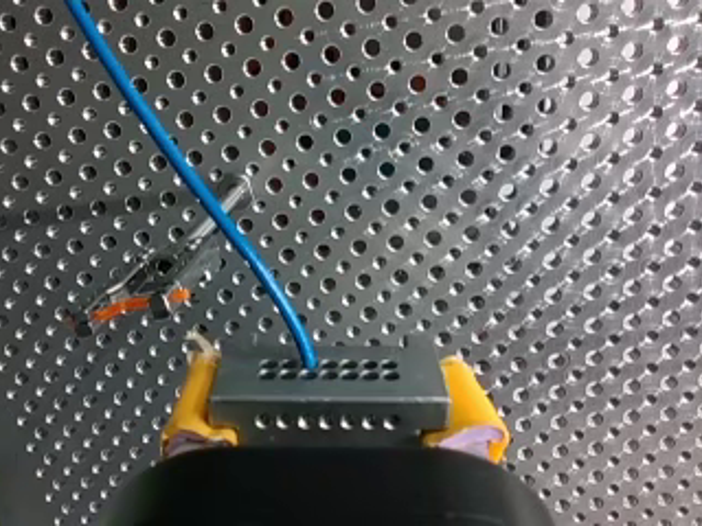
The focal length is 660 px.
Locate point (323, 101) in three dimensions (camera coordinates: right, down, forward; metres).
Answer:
(-0.014, -0.080, 0.329)

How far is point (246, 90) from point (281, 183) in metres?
0.049

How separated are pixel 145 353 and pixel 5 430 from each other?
115 millimetres

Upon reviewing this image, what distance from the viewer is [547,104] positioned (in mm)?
327

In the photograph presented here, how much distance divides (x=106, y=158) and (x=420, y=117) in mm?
164

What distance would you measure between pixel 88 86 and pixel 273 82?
0.306 feet

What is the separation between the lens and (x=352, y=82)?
0.325 m

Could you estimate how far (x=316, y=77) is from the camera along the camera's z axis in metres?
0.330

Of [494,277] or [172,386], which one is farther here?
[172,386]

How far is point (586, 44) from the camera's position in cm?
31.5

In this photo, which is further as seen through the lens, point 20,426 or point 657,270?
point 20,426

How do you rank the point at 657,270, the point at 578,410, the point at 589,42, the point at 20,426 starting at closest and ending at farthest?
the point at 589,42 < the point at 657,270 < the point at 578,410 < the point at 20,426

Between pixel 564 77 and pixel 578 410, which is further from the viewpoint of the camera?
pixel 578 410

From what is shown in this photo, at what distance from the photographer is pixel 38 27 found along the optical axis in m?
0.323

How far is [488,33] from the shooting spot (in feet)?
1.035

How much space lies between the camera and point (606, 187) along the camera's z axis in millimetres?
335

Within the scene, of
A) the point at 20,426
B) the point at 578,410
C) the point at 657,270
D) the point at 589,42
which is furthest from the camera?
the point at 20,426

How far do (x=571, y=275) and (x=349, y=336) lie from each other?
0.122m

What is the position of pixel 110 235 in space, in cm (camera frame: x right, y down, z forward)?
(-13.2, -1.5, 35.9)

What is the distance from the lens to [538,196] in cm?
33.7

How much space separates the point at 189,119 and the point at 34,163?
3.54 inches

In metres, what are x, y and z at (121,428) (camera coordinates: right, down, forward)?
(-0.144, 0.104, 0.406)

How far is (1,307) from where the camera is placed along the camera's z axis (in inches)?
14.97
